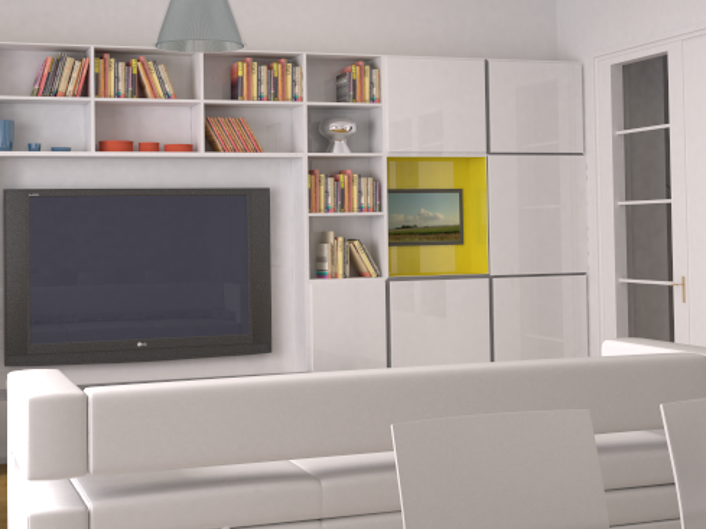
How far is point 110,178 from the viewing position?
318 inches

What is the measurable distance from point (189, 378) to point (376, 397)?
3.84m

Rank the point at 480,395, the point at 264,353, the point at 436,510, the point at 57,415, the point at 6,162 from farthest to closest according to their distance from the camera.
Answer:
the point at 264,353
the point at 6,162
the point at 480,395
the point at 57,415
the point at 436,510

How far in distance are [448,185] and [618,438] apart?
13.6 ft

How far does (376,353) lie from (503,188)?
142 cm

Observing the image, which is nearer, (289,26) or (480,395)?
(480,395)

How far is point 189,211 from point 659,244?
325cm

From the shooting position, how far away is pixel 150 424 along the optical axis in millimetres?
4063

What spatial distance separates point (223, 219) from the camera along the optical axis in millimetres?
8234

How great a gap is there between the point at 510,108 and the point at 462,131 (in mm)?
392

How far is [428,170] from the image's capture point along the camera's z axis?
8.77 meters

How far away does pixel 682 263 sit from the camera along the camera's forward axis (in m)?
7.73

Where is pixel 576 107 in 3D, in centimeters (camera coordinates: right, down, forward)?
(156, -109, 880)

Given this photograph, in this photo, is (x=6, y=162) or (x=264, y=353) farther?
(x=264, y=353)

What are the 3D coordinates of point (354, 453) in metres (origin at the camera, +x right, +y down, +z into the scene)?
(0.01, 0.62, 4.29)

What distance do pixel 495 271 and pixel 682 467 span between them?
226 inches

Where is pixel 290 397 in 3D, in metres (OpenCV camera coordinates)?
(-0.20, 0.43, 4.21)

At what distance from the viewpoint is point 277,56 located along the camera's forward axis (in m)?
8.31

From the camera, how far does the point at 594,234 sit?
28.7 feet

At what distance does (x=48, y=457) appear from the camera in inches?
156

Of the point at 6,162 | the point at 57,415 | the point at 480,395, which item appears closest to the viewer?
the point at 57,415

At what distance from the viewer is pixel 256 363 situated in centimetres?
841

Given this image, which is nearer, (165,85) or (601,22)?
(165,85)
